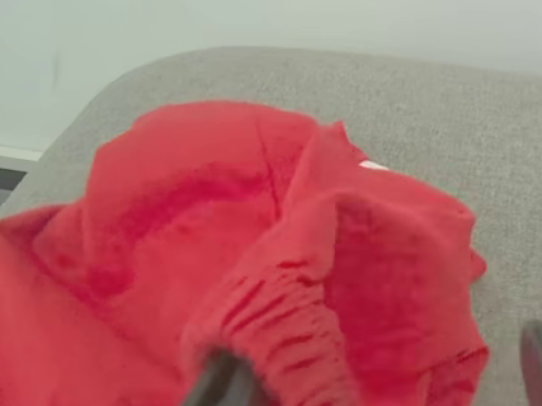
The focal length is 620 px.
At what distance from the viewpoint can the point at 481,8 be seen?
50.3 centimetres

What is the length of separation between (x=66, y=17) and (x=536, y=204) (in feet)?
1.70

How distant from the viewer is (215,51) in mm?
434

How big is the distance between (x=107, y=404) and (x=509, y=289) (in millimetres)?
151

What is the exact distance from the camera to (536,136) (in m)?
0.30

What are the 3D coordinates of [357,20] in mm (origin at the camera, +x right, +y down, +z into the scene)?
(75, -151, 547)

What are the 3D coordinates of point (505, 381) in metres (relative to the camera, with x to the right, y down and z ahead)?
(0.082, 0.061, 0.199)

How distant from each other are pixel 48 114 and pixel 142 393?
0.62m

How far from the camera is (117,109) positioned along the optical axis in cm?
38.2

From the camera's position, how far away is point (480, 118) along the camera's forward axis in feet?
1.04

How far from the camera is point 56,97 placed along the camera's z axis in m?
0.72

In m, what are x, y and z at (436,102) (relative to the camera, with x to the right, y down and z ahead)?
(0.089, -0.054, 0.333)

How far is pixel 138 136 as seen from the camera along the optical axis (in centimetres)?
21.1

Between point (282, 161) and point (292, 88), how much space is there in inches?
6.35

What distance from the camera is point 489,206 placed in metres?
0.27

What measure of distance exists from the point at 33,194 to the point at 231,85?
0.13 m

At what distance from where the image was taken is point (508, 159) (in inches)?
11.32

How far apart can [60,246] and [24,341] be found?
0.03 metres
